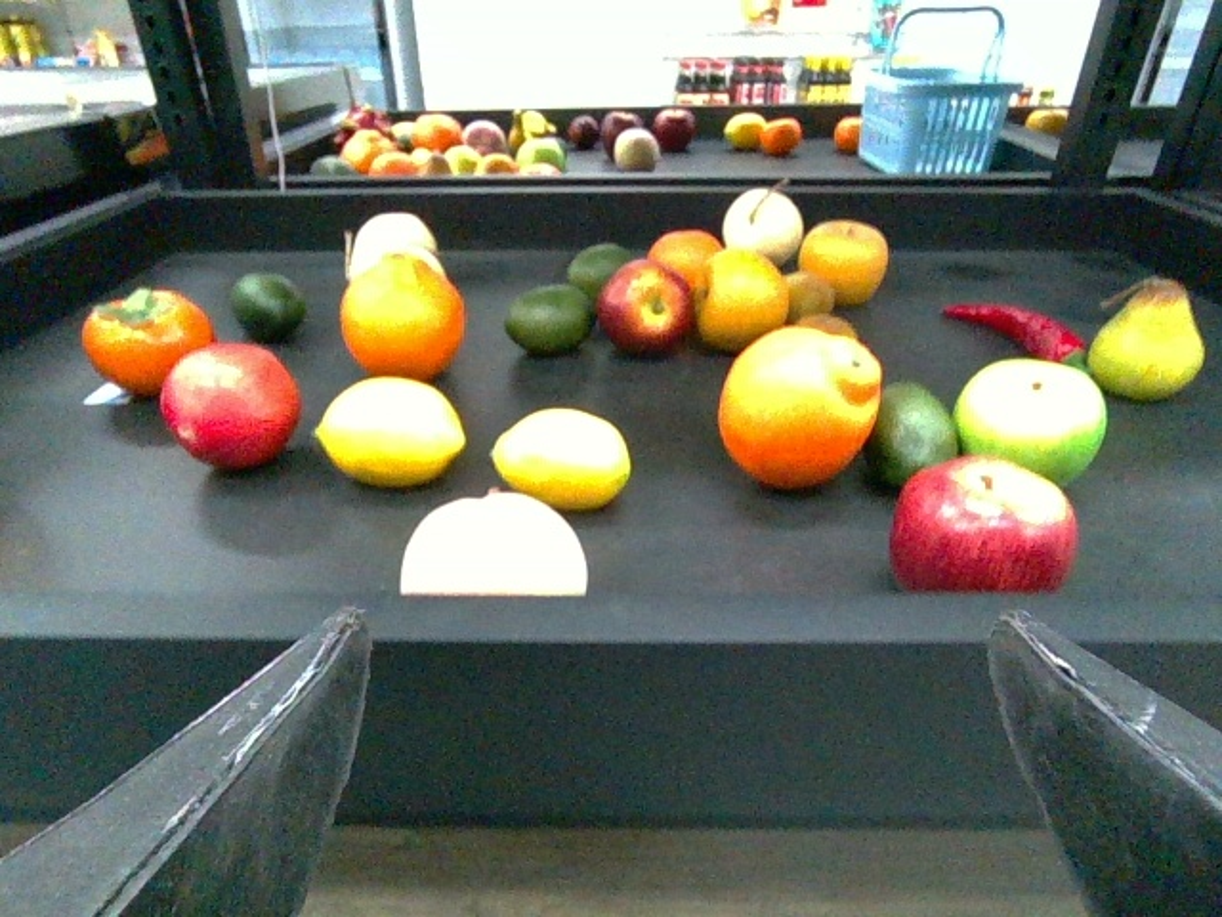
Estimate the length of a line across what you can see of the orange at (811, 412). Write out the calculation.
True size ~ 9.1 cm
Endpoints: (722, 390), (872, 428)
Size in pixels = sqrt((872 - 722)**2 + (428 - 390)**2) = 155 px
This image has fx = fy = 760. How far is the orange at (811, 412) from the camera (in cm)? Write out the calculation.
Distance = focal length * true size / size in pixels = 760 * 9.1 / 155 = 44.6 cm
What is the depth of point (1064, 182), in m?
0.984
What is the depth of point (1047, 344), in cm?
62.3
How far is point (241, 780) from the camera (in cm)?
7.1
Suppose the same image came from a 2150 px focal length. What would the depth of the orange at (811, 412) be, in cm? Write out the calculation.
Distance = focal length * true size / size in pixels = 2150 * 9.1 / 155 = 126.2 cm
